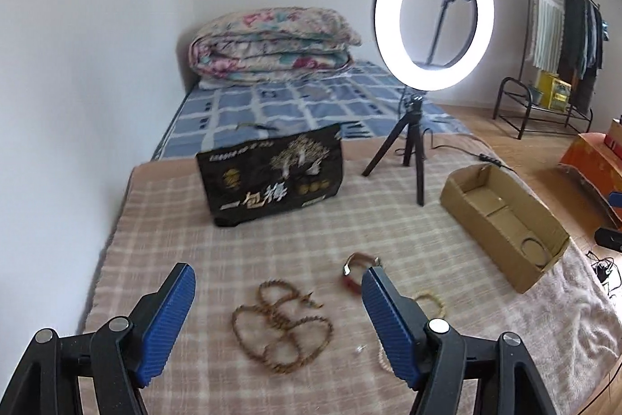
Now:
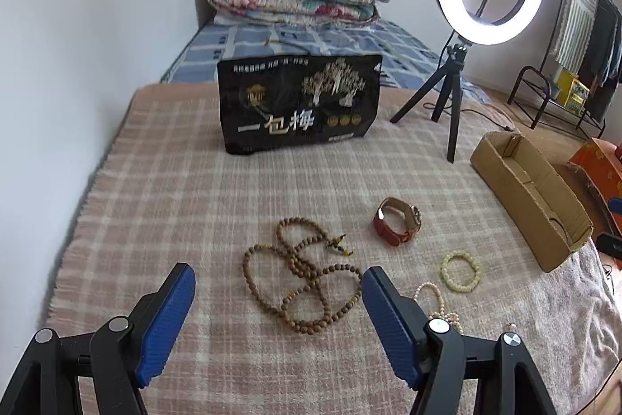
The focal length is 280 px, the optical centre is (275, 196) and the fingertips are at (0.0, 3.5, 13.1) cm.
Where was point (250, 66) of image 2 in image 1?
[223, 155]
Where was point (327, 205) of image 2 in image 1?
[301, 266]
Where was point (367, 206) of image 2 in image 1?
[336, 263]
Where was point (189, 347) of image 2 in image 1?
[193, 387]
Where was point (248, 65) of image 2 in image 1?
[221, 154]
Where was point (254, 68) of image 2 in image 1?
[226, 156]
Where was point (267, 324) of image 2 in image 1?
[253, 367]
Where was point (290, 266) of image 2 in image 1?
[269, 321]
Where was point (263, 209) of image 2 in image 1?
[246, 274]
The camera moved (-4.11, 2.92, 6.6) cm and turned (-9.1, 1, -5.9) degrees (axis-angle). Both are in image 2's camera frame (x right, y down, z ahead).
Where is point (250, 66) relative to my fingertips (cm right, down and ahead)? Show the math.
In image 1: (223, 155)
Lens distortion: too large to triangulate
Depth by eye ≈ 31.5 cm
Right of the camera ≈ -3.0 cm
Down from the camera ≈ -15.8 cm
From the fingertips = (right, down, depth) − fingertips = (-3.0, -15.8, 31.5) − (0.0, 3.5, 13.1) = (-3.0, -19.3, 18.4) cm
Between the fingers? no
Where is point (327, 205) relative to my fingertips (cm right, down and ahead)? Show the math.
In image 1: (301, 266)
Lens distortion: small
With the camera's turn undone = (301, 266) rotated by (9.1, -1, 5.9) degrees = (291, 222)
Disparity in x = 291 − 327 = -36 px
Pixels from centre = 291 − 275 = 16 px
Depth = (focal length × move right − pixels from centre × move ahead) / disparity = (280 × (-4.11) − 16 × 6.6) / (-36) = (-1150.8 − 105.6) / (-36) = -1256.4 / (-36) = 34.9 cm
Right of the camera = (x − centre x) × depth / focal length = (327 − 275) × 34.9 / 280 = 6.5 cm
Down from the camera = (y − centre y) × depth / focal length = (205 − 196) × 34.9 / 280 = 1.1 cm
From the fingertips = (right, down, depth) − fingertips = (6.5, 1.1, 34.9) − (0.0, 3.5, 13.1) = (6.5, -2.4, 21.8) cm
Between the fingers? no
